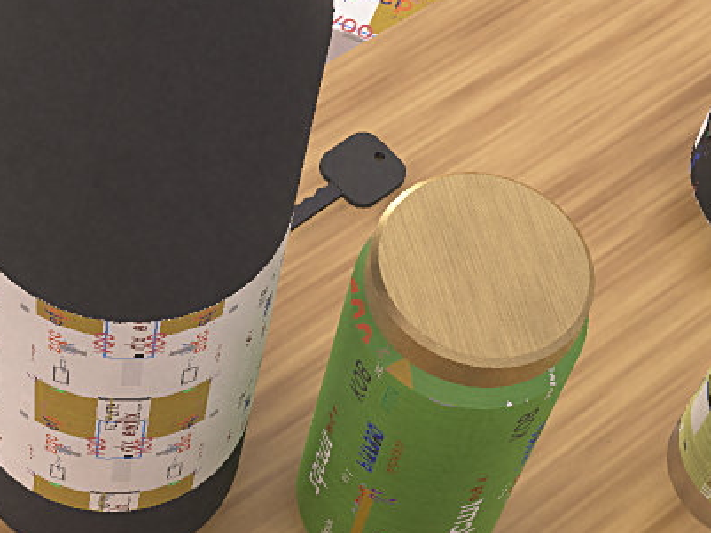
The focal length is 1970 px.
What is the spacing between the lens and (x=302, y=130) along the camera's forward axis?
46.8cm

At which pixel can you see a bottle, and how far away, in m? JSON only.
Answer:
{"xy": [128, 162], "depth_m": 0.436}

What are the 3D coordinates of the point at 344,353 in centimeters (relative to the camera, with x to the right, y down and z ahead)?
(-0.3, 2.4, 55.0)

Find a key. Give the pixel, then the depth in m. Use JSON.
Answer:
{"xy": [353, 176], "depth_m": 0.715}

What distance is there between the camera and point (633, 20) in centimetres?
77.7

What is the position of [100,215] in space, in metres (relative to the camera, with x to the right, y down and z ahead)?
(-0.059, -0.012, 0.456)

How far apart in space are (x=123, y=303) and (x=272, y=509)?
17.4 centimetres

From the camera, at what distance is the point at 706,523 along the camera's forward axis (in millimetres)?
664

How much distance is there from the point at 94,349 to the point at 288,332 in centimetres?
17.7

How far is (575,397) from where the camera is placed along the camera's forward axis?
2.244ft

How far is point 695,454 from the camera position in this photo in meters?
0.65

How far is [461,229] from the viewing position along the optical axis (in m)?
0.53

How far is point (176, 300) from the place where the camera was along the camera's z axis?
0.49 m

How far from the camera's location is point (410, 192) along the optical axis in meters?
0.53

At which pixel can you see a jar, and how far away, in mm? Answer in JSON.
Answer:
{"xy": [442, 369], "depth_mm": 516}
